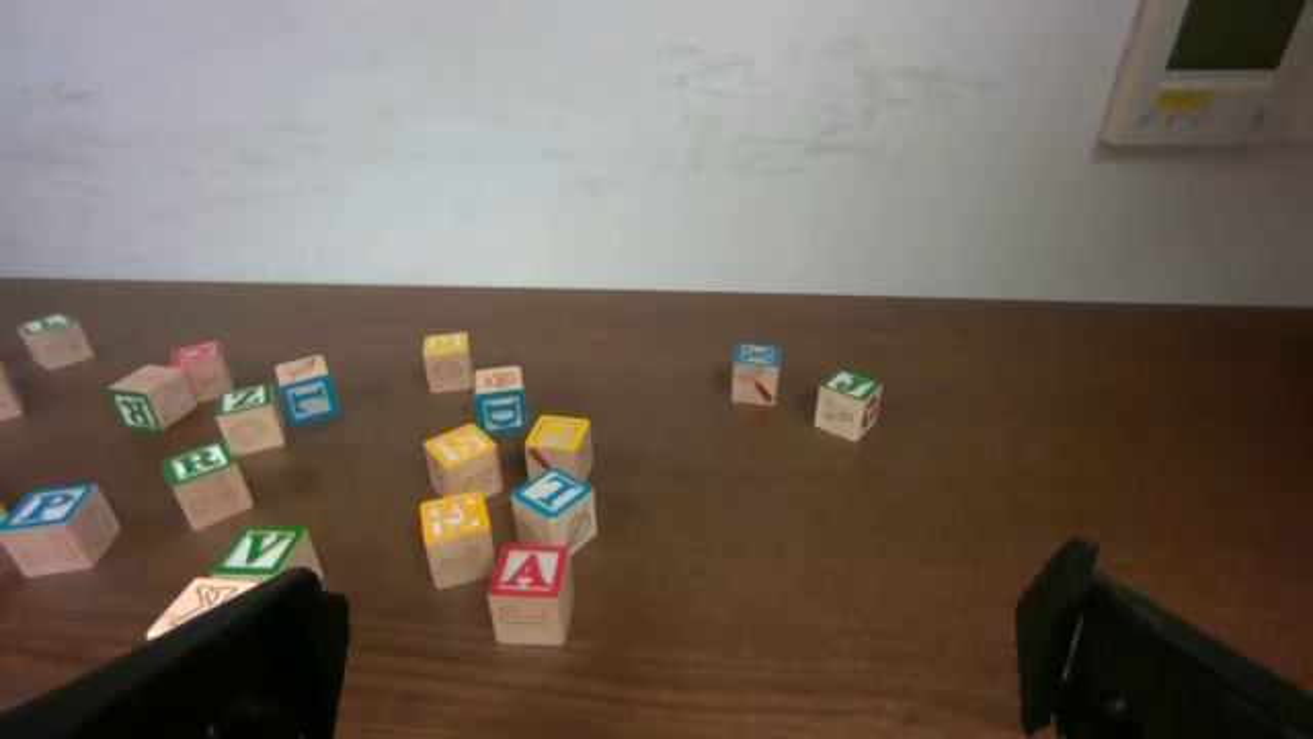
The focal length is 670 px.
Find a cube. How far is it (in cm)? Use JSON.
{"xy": [62, 524], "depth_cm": 31.5}
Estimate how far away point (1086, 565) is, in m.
0.084
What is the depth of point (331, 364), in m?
0.512
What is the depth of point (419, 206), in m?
0.607
